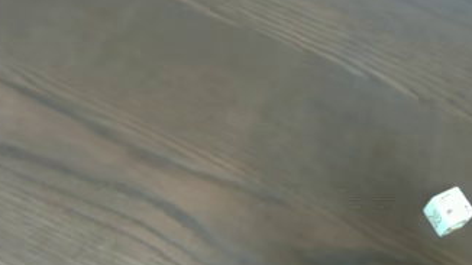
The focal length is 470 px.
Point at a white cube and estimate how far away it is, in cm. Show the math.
Pixel: (449, 212)
Endpoints: (430, 222), (465, 200)
Size in pixels = √((465 − 430)² + (222 − 200)²) = 41 px
True size ≈ 3.8 cm
Depth = focal length × true size ÷ size in pixels = 470 × 3.8 ÷ 41 = 43.6 cm
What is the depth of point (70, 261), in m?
0.390
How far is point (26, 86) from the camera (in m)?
0.471
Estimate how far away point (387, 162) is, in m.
0.475
